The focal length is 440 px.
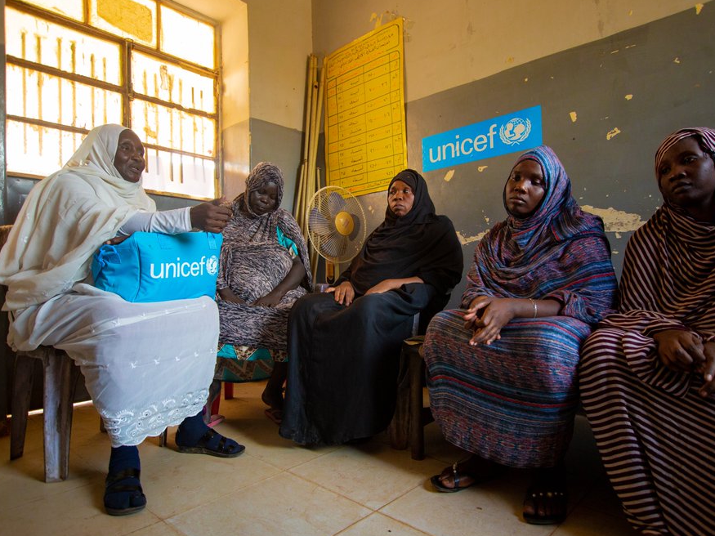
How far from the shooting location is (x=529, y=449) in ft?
4.90

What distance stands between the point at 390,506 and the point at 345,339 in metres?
0.73

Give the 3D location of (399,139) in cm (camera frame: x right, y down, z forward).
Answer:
(35, -104, 356)

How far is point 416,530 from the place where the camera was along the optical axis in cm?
141

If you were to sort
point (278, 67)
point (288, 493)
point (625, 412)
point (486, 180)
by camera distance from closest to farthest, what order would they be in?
point (625, 412) → point (288, 493) → point (486, 180) → point (278, 67)

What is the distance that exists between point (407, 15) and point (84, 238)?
293cm

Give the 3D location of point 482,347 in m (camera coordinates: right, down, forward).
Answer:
(0.46, 0.29, 1.60)

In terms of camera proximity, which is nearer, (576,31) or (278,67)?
(576,31)

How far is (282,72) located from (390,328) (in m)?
3.13

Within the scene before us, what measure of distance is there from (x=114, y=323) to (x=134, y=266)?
0.23 metres

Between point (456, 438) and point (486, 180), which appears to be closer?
point (456, 438)

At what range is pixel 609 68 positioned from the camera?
7.77 feet

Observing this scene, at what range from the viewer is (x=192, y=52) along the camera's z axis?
4.07 meters

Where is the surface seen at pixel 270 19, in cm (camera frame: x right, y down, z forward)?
(-79, -230, 413)

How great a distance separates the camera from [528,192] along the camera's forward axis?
183 centimetres

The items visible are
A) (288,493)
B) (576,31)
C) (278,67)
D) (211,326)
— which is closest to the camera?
(288,493)

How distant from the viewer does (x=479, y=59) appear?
3016 millimetres

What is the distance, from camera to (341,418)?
79.8 inches

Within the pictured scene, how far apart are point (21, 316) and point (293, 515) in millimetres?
1397

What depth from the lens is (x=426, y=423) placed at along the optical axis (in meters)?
2.08

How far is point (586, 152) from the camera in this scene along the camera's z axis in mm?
2469

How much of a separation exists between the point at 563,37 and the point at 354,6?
2.13 m

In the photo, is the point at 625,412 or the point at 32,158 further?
the point at 32,158
